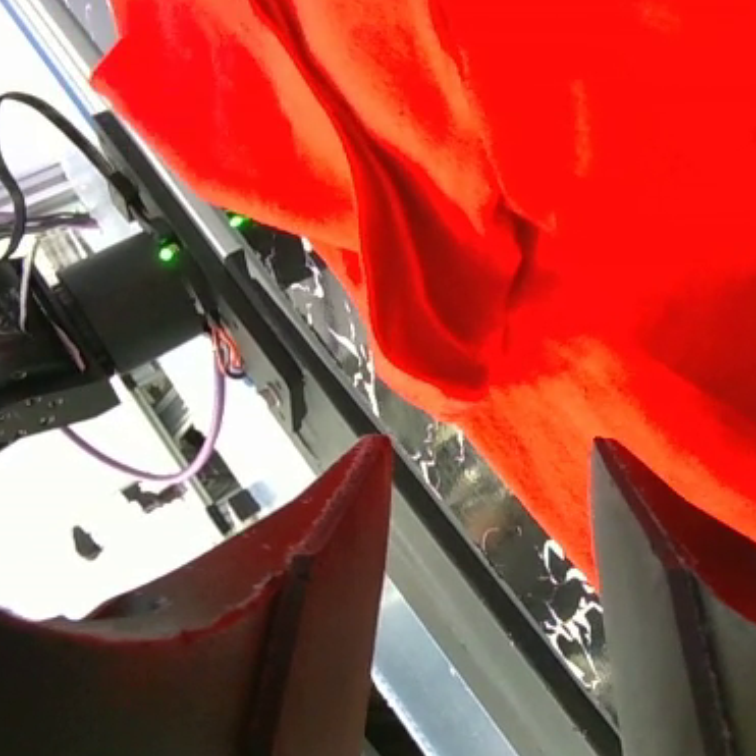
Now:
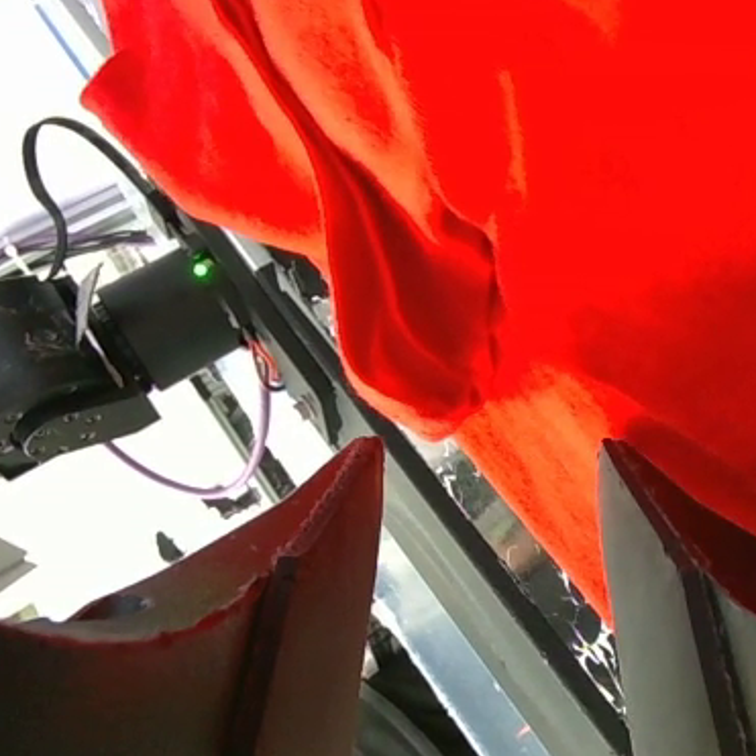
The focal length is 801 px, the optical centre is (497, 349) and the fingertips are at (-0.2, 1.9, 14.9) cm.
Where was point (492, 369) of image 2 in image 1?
[501, 355]
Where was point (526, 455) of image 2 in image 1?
[528, 437]
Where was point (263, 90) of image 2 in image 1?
[297, 81]
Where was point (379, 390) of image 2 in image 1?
[403, 371]
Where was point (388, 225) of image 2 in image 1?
[417, 216]
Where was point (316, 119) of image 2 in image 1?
[358, 112]
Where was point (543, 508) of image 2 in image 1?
[541, 487]
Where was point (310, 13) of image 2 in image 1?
[366, 12]
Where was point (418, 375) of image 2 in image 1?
[439, 358]
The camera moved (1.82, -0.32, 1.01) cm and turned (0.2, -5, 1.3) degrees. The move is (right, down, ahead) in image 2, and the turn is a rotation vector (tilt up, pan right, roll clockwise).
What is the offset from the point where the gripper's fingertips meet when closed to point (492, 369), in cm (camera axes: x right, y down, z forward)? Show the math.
Match in image 1: (501, 355)
Lens distortion: small
With the camera's turn undone = (501, 355) rotated by (-0.2, 5, -1.3) degrees = (571, 357)
Shift in x = 571 - 492 = 79 px
Pixels from centre = 571 - 497 = 74 px
Depth = (focal length * move right - pixels from centre * move ahead) / shift = (801 * 1.82 - 74 * 1.01) / 79 = (1457.82 - 74.74) / 79 = 1383.08 / 79 = 17.5 cm
Right of the camera = (x - centre x) * depth / focal length = (492 - 497) * 17.5 / 801 = -0.1 cm
Down from the camera = (y - centre y) * depth / focal length = (369 - 349) * 17.5 / 801 = 0.4 cm
Offset = (right, down, depth) - fingertips = (-0.1, 0.4, 17.5) - (-0.2, 1.9, 14.9) = (0.1, -1.5, 2.6) cm
Is that point where the fingertips would close? no
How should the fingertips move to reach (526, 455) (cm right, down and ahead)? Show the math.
Match in image 1: (528, 437)
Lens distortion: small
With the camera's turn undone = (528, 437) rotated by (-0.2, 5, -1.3) degrees = (600, 439)
Shift in x = 600 - 526 = 74 px
Pixels from centre = 600 - 497 = 103 px
Depth = (focal length * move right - pixels from centre * move ahead) / shift = (801 * 1.82 - 103 * 1.01) / 74 = (1457.82 - 104.03) / 74 = 1353.79 / 74 = 18.3 cm
Right of the camera = (x - centre x) * depth / focal length = (526 - 497) * 18.3 / 801 = 0.7 cm
Down from the camera = (y - centre y) * depth / focal length = (455 - 349) * 18.3 / 801 = 2.4 cm
Offset = (right, down, depth) - fingertips = (0.7, 2.4, 18.3) - (-0.2, 1.9, 14.9) = (0.9, 0.5, 3.4) cm
Is that point where the fingertips would close? no
